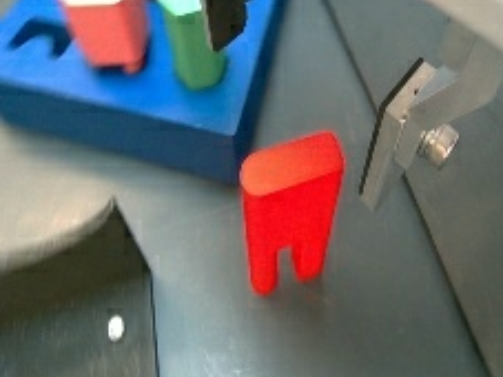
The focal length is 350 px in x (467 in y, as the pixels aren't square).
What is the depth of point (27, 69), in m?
0.273
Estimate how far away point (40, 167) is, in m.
0.293
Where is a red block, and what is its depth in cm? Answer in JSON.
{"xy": [289, 211], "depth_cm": 18.2}
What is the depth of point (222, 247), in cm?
26.3
